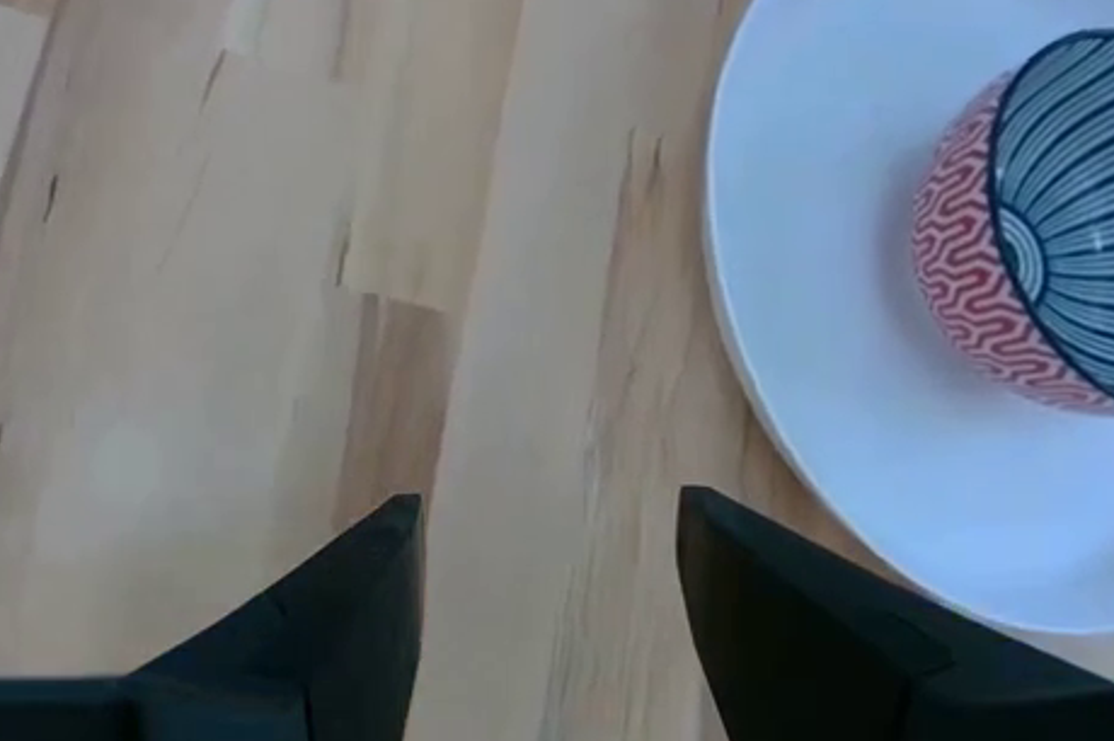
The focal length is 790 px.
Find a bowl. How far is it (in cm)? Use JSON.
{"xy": [1078, 202], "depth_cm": 27.9}
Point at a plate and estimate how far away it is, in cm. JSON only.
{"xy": [1052, 514], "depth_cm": 28.1}
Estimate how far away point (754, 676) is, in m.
0.083
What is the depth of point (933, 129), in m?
0.296
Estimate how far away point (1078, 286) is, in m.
0.282
